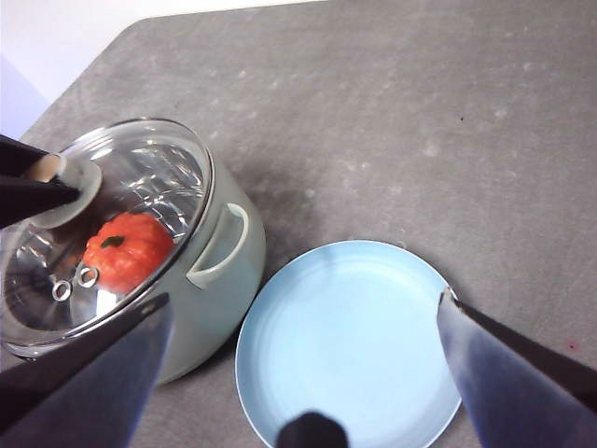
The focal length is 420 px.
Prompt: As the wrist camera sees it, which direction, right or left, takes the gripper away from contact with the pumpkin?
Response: Right

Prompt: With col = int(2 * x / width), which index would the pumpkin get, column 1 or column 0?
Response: Column 0

